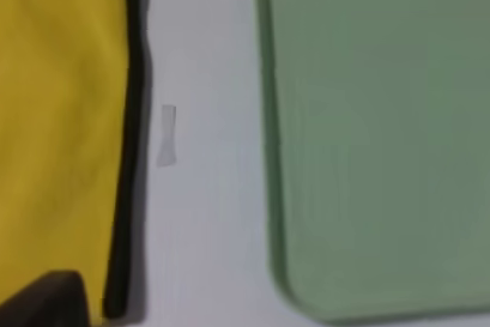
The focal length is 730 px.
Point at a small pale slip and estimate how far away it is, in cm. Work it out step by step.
Position in the image: (168, 135)
Edge pixels: (167, 104), (167, 165)
Span in the image = 165 − 104 = 61 px
Physical span ≈ 3.9 cm
Depth = focal length × physical span / span in the image = 730 × 3.9 / 61 = 46.7 cm
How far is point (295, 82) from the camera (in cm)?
45.4
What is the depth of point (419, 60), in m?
0.460
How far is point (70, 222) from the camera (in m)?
0.414
